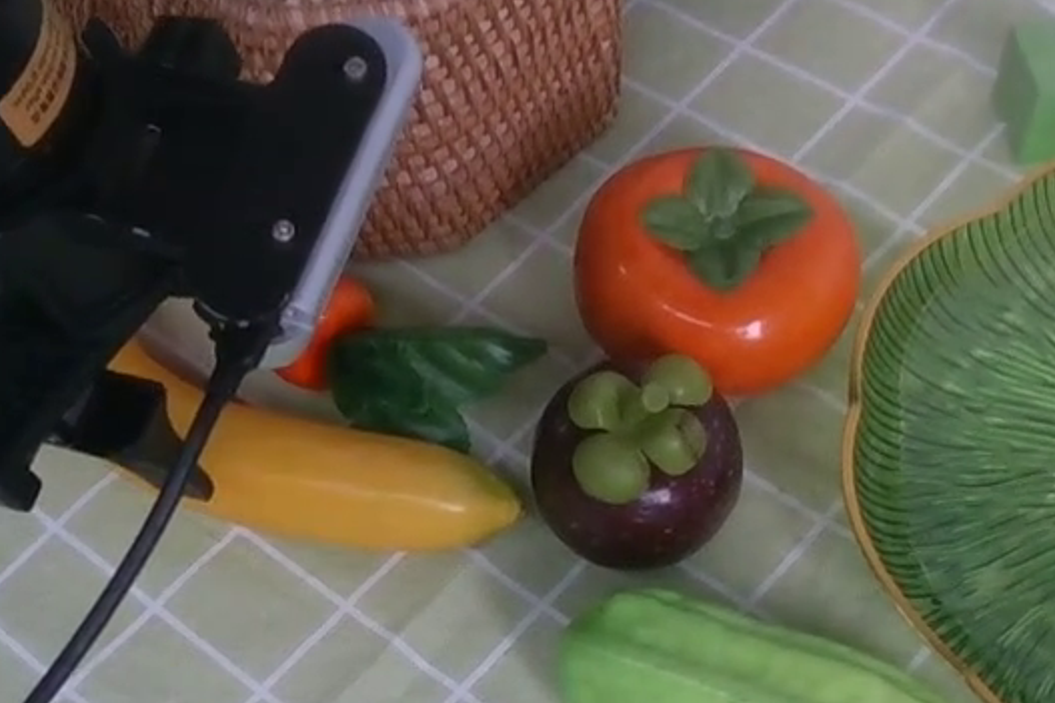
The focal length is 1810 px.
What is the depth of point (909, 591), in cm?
52.7
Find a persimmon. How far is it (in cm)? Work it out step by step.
Location: (715, 237)
Edge pixels: (582, 227), (851, 306)
Apparent size = √((851 − 582)² + (306 − 227)²) = 280 px
Real size ≈ 8.5 cm
Depth = focal length × real size / apparent size = 1810 × 8.5 / 280 = 54.9 cm
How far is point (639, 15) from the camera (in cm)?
69.4
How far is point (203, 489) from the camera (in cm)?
55.4
